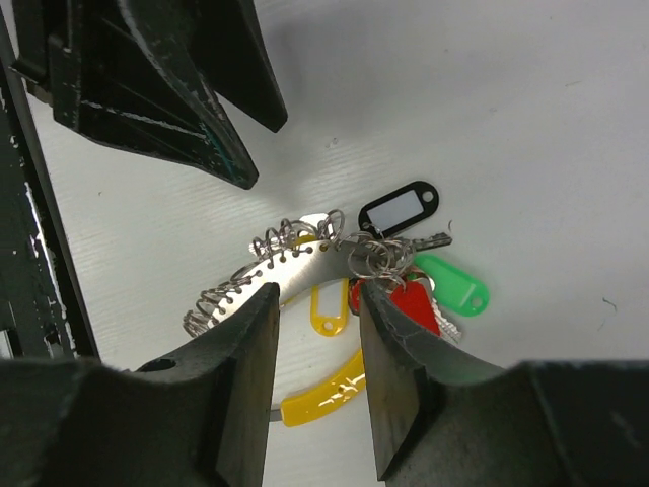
To reach the yellow segment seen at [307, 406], which way would the green-tagged key need to slide across the image, right or left?
Answer:
left
Toward the yellow segment in the image: is the green-tagged key moved up or down?
Answer:
down
